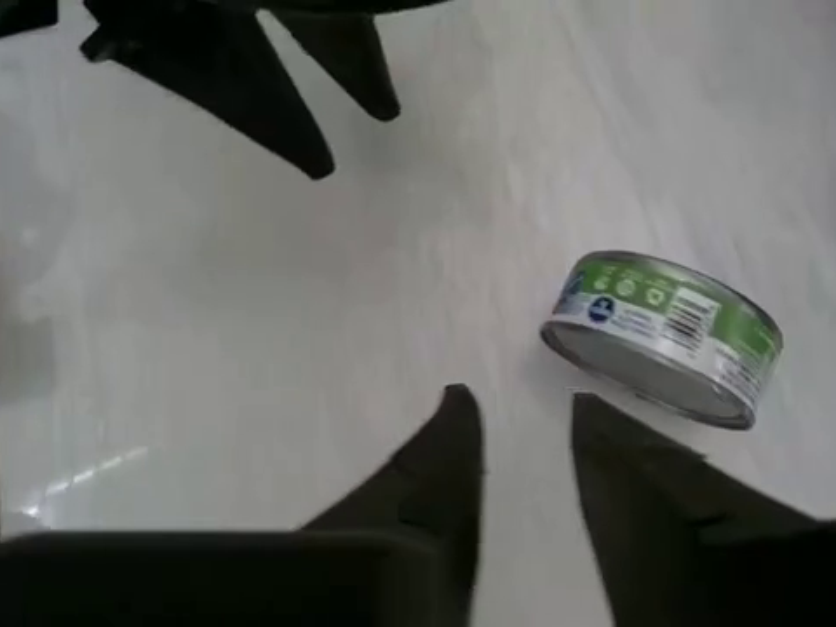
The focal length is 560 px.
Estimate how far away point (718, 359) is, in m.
0.181
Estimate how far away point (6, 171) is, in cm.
33.2
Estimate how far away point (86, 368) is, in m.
0.297
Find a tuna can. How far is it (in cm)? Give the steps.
Position in the image: (652, 324)
Opposite edges: (565, 288), (767, 377)
Span in pixels = √((767 − 565)² + (377 − 288)²) = 221 px
Real span ≈ 7.4 cm
Depth = focal length × real span ÷ span in pixels = 560 × 7.4 ÷ 221 = 18.8 cm
